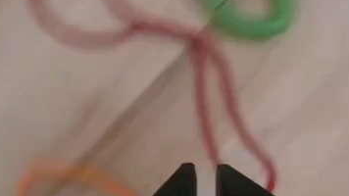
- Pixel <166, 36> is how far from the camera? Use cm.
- 14.7 cm
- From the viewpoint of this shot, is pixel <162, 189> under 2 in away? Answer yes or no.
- no
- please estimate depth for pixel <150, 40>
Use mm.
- 145 mm
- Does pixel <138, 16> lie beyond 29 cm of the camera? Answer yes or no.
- no
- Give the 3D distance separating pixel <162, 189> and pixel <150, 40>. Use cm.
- 8.1 cm
